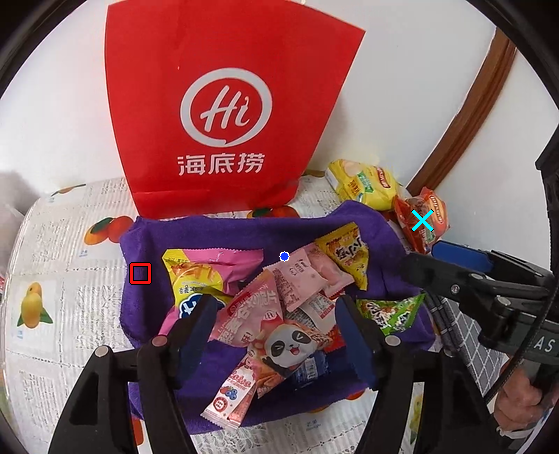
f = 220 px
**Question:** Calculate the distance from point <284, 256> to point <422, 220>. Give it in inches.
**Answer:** 10.8 inches.

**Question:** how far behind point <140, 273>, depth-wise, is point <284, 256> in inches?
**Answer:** 3.5 inches.

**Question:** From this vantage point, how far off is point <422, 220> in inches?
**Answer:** 12.8 inches.

